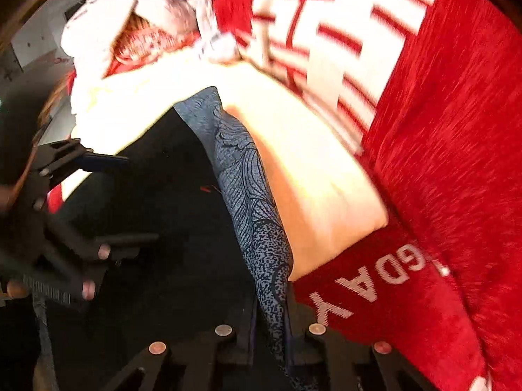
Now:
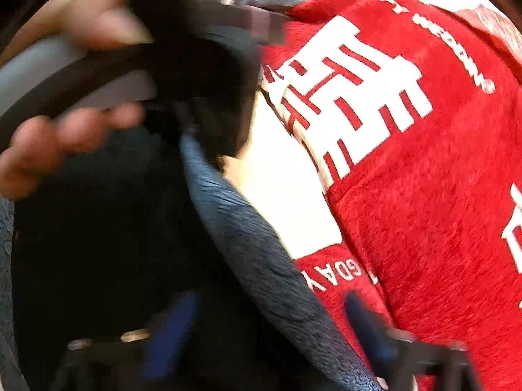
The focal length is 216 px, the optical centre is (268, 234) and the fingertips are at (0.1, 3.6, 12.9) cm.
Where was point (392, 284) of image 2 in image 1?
[465, 279]
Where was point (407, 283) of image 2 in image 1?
[488, 275]
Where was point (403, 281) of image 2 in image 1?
[482, 274]
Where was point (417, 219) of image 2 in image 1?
[488, 169]
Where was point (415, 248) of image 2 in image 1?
[497, 217]
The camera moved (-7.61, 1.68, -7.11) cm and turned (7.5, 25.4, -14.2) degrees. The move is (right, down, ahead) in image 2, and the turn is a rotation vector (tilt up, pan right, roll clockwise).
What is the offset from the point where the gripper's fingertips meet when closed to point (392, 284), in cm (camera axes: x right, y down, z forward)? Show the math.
Match in image 1: (465, 279)
Lens distortion: too large to triangulate
Depth by eye ≈ 28.5 cm
Right of the camera ≈ 18.9 cm
Down from the camera ≈ 7.7 cm
Offset = (right, down, depth) - fingertips = (18.9, 7.7, 28.5) - (0.1, 3.6, 12.9) = (18.8, 4.1, 15.6) cm
Between the fingers? no
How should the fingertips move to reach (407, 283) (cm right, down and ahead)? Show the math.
Match in image 1: (488, 275)
Lens distortion: too large to triangulate
Depth by eye ≈ 26.7 cm
Right of the camera ≈ 20.8 cm
Down from the camera ≈ 7.4 cm
Offset = (right, down, depth) - fingertips = (20.8, 7.4, 26.7) - (0.1, 3.6, 12.9) = (20.7, 3.8, 13.8) cm
Between the fingers? no
